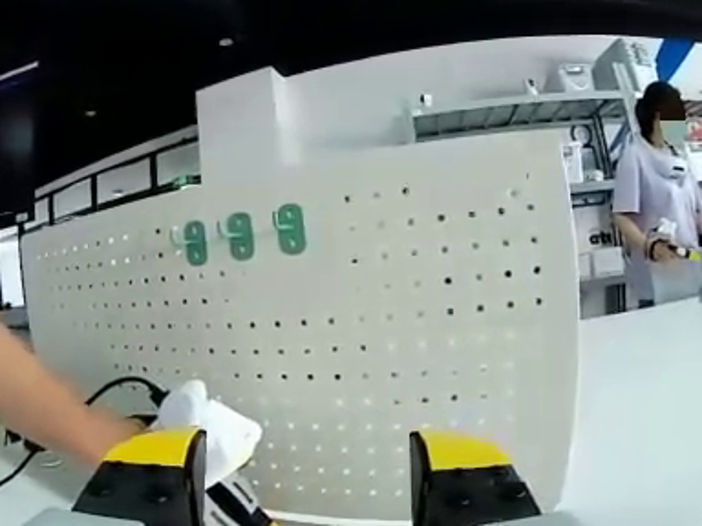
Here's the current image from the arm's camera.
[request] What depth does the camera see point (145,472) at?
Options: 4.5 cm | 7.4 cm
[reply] 7.4 cm
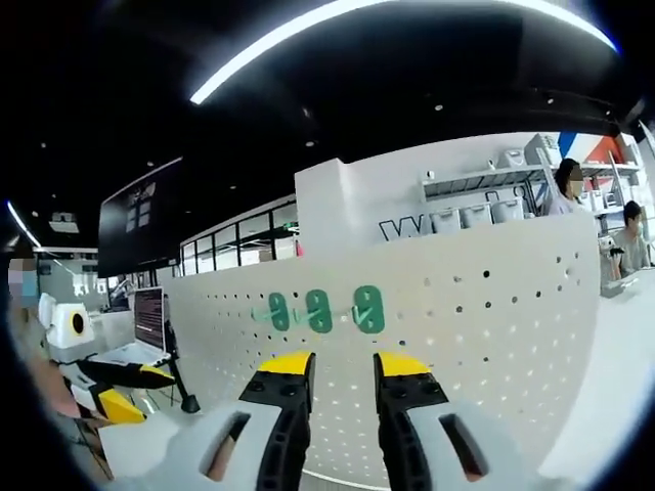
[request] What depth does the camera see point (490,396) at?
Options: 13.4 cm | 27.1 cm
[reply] 13.4 cm
